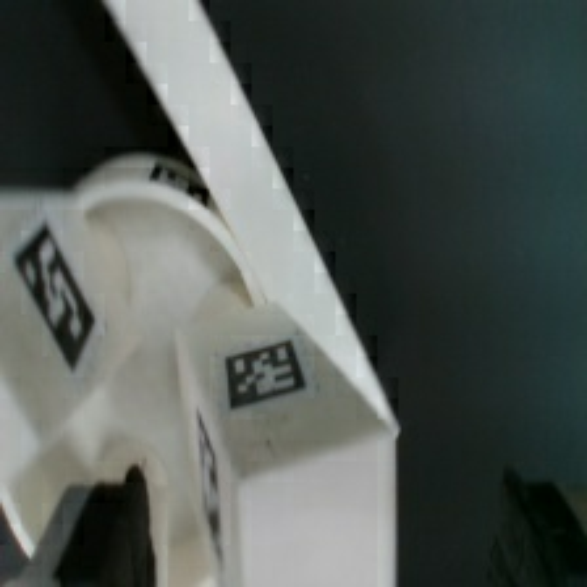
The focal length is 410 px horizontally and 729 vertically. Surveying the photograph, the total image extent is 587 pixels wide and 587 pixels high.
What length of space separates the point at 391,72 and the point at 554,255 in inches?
3.90

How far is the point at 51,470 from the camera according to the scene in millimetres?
167

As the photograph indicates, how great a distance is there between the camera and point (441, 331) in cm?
19.8

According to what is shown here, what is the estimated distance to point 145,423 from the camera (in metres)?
0.174

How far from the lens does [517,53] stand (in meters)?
0.178

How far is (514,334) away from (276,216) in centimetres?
13.3

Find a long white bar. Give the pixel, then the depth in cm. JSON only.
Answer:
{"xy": [242, 163], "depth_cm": 13.9}

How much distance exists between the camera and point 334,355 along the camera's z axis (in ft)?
0.520

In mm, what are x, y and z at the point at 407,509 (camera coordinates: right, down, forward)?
(57, 65, 216)

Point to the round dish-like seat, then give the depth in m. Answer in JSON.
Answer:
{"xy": [137, 242], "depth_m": 0.159}

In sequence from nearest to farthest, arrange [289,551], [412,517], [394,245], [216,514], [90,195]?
[289,551] → [216,514] → [90,195] → [394,245] → [412,517]

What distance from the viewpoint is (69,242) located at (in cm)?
12.1

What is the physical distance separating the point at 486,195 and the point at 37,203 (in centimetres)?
17.4

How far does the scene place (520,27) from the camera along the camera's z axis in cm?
17.6

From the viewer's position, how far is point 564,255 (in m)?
0.202

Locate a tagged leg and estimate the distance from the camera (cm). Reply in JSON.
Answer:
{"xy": [284, 420], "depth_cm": 9.9}

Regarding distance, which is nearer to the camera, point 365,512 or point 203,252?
point 365,512

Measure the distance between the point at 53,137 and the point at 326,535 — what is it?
5.18 inches

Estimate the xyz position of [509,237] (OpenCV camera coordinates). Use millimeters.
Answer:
(99, -14, 195)

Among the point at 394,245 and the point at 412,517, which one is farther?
the point at 412,517
